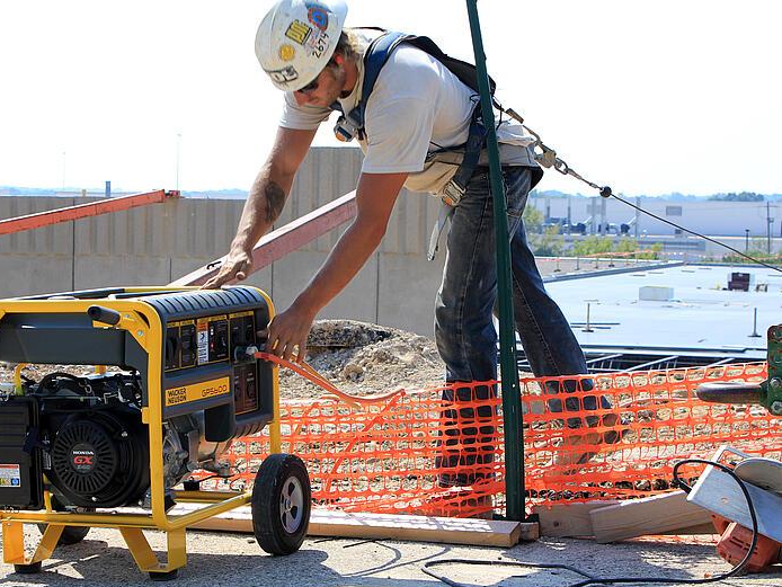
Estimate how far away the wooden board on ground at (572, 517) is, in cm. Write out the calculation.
Endpoints: (536, 510), (617, 505)
Real size ≈ 32.6 cm
Size in the image = sqrt((617 - 536)^2 + (510 - 505)^2) = 81 px
Focal length ≈ 1240 px
Distance from the camera = focal length * real size / size in the image = 1240 * 32.6 / 81 = 499.1 cm
